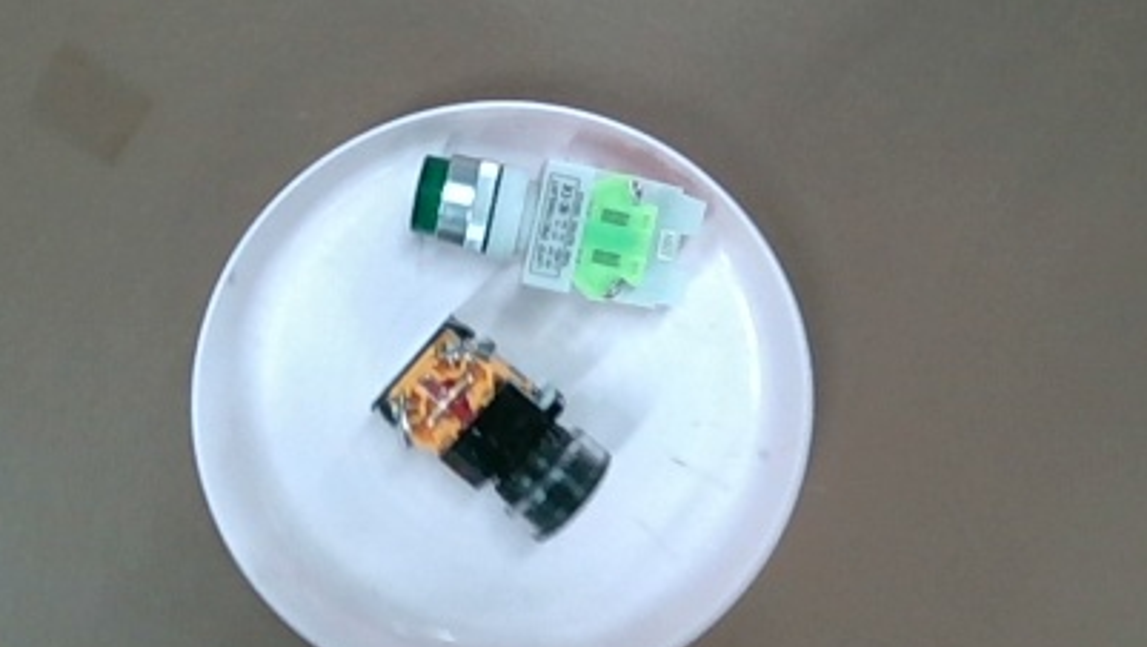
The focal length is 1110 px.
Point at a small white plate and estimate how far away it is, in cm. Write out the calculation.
Location: (401, 568)
Edge pixels: (193, 403), (810, 403)
Span in the image = 810 - 193 = 617 px
True span ~ 18.6 cm
Distance = focal length * true span / span in the image = 1110 * 18.6 / 617 = 33.5 cm
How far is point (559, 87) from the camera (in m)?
0.34
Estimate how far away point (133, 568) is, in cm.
34.2
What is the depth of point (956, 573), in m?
0.38
